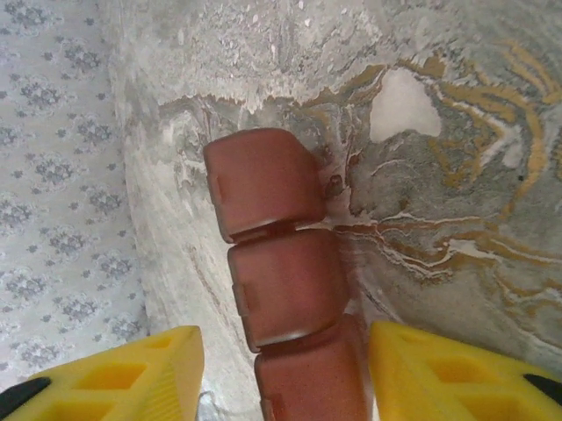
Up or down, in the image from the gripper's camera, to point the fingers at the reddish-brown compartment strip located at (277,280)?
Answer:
The gripper should go up.
